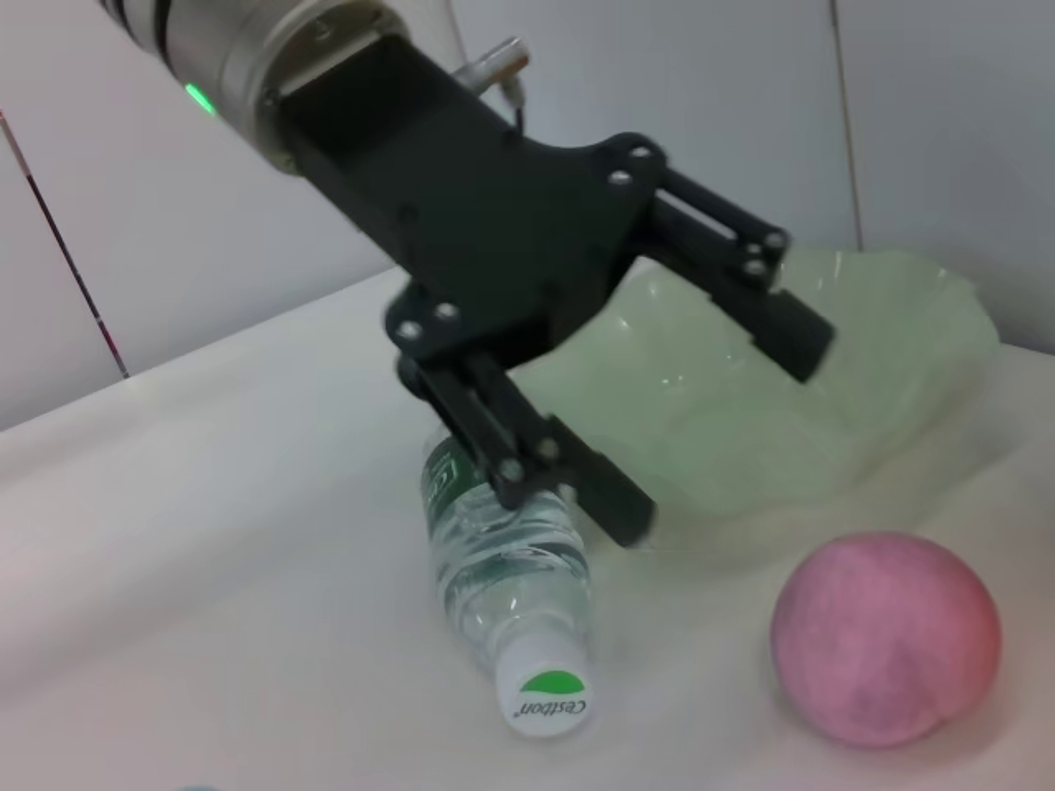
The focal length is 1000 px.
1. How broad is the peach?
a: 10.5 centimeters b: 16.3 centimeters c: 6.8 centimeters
c
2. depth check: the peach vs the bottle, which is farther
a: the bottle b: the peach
a
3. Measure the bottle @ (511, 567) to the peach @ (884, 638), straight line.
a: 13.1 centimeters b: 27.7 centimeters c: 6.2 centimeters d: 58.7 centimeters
a
